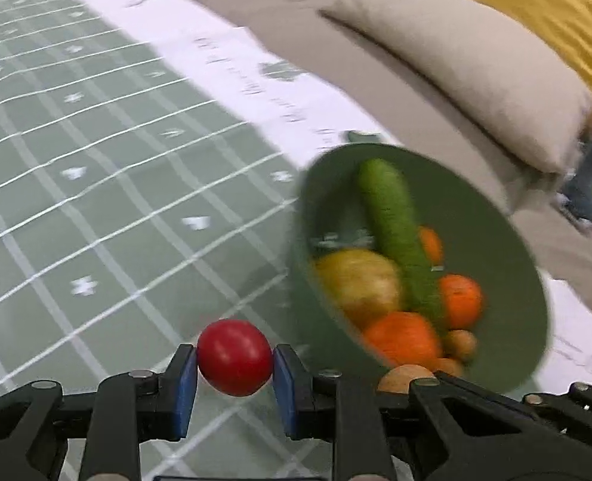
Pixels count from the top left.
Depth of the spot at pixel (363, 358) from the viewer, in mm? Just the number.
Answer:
209
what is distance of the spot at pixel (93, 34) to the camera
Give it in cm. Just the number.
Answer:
44.9
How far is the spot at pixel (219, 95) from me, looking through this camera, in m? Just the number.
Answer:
0.436
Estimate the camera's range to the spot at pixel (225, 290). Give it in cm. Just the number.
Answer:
29.0
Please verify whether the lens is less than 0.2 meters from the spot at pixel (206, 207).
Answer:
nope
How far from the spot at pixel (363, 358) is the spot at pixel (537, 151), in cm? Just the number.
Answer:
45.8
